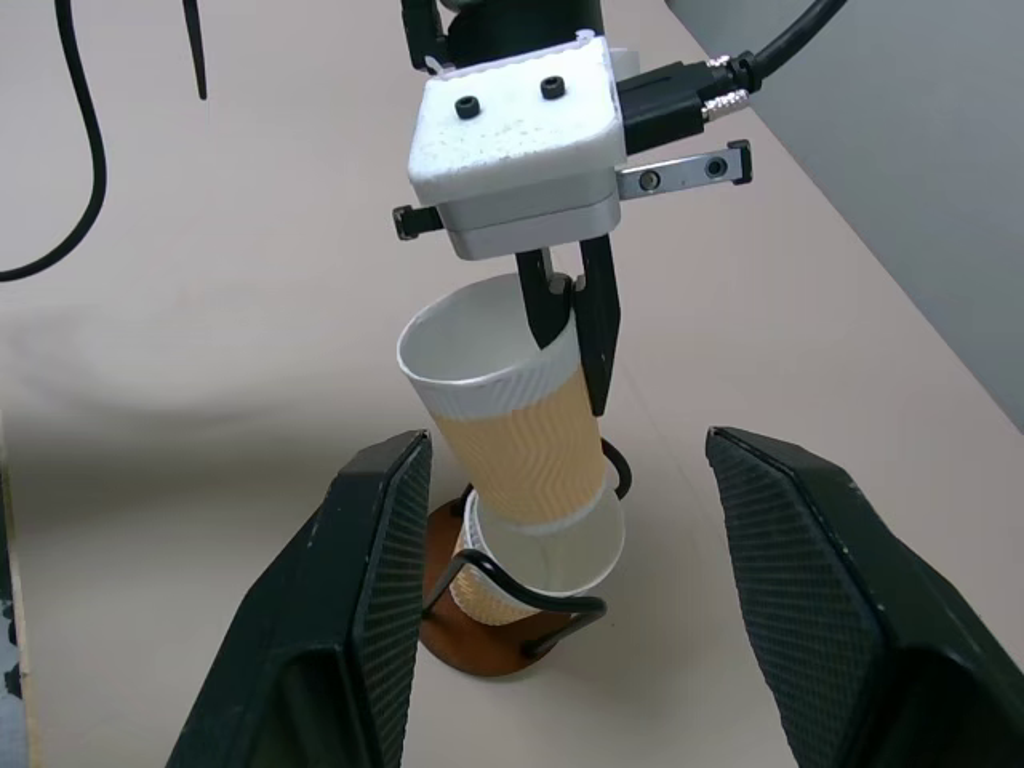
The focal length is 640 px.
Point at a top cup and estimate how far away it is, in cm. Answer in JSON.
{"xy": [506, 400], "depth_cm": 21.2}
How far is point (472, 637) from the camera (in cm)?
35.0
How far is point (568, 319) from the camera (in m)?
0.221
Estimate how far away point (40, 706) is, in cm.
29.5
